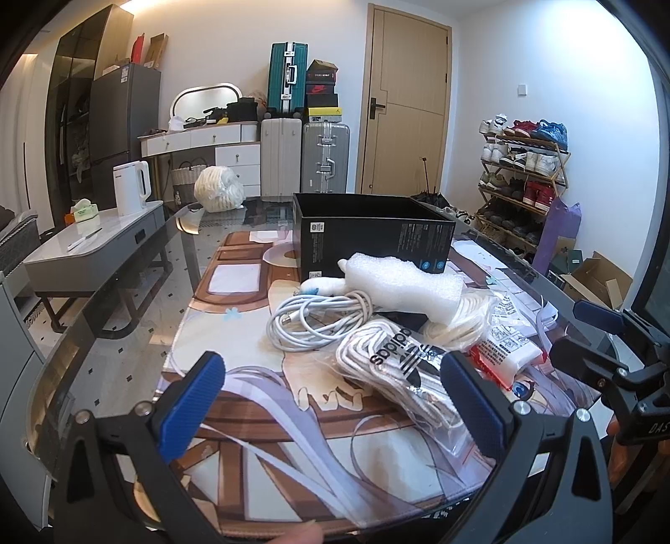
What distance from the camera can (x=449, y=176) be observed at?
236.8 cm

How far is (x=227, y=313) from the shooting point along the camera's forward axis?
219mm

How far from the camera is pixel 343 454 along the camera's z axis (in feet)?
0.387

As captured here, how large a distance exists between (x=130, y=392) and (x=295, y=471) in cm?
12.8

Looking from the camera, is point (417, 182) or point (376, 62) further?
point (417, 182)

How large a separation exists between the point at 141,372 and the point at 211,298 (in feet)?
0.350

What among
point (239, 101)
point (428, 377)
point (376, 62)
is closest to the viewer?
point (428, 377)

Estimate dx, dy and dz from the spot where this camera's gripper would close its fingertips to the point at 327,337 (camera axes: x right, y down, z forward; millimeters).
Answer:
(-4, 5, 40)

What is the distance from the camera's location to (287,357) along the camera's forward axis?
18.1cm

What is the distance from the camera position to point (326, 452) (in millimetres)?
119

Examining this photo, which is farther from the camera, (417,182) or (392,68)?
(417,182)

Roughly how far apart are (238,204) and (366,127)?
81.30 inches

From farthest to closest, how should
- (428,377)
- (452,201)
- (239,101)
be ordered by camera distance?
(452,201), (239,101), (428,377)

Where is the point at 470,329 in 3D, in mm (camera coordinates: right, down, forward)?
(102, 38, 170)

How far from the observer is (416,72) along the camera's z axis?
183.0 centimetres

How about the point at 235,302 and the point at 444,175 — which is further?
the point at 444,175

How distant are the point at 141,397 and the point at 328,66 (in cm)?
225.6

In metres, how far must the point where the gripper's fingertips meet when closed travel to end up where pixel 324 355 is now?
0.062

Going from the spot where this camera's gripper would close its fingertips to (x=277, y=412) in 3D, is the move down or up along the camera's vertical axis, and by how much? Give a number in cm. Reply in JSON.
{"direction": "down", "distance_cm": 4.8}

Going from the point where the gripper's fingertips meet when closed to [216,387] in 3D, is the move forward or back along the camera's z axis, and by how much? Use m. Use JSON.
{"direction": "back", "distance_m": 0.037}

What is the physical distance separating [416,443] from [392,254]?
186mm

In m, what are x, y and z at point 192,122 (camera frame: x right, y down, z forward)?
(-1.087, -1.203, 1.503)

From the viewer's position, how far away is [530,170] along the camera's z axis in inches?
43.44

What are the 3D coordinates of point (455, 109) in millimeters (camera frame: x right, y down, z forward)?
(1270, -1745, 2021)

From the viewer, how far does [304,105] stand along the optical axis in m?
1.631

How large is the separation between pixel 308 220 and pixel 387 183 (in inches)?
96.18

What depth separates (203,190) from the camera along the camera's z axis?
47.4 centimetres
